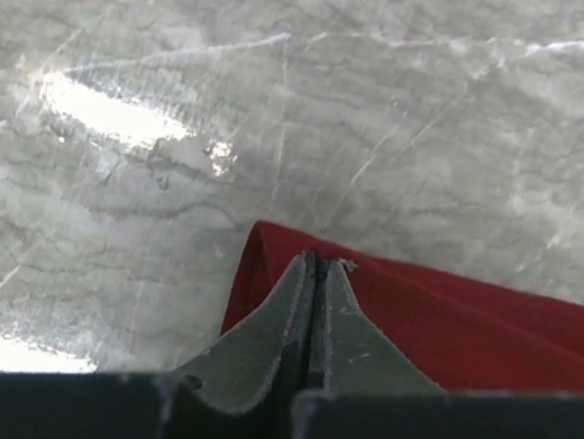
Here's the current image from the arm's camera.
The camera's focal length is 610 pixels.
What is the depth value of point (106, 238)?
Approx. 22.9 centimeters.

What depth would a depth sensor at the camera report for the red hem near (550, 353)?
Approx. 25.1 centimeters.

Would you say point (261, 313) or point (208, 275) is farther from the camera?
Point (208, 275).

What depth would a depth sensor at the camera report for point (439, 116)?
Approx. 24.9 centimeters.

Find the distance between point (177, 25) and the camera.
Approx. 22.7 centimeters.

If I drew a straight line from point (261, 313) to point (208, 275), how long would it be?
Approx. 13.2 centimeters.

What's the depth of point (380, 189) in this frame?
Approx. 24.7 centimeters.

